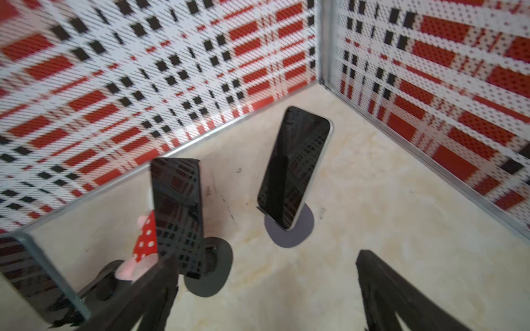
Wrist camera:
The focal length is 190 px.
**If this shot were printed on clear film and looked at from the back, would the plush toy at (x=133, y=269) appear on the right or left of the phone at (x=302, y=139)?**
Right

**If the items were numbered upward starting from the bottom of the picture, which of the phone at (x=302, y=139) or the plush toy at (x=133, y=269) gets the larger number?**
The phone

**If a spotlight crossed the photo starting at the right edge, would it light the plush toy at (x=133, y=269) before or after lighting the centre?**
After

